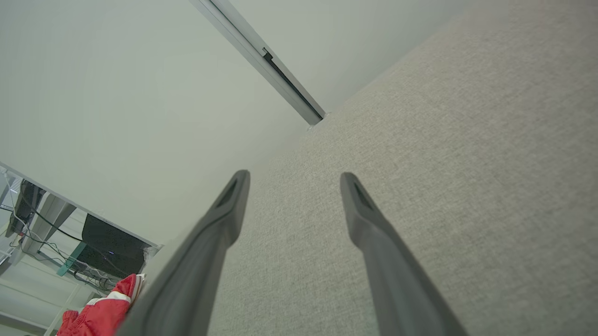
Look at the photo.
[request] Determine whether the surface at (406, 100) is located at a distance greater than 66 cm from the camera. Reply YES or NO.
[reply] NO.
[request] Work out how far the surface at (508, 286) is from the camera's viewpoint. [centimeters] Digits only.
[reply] 11.5
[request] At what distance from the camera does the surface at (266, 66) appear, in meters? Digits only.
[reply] 0.629
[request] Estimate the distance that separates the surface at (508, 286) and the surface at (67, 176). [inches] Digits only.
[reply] 49.8
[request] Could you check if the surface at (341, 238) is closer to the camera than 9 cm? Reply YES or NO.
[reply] NO.
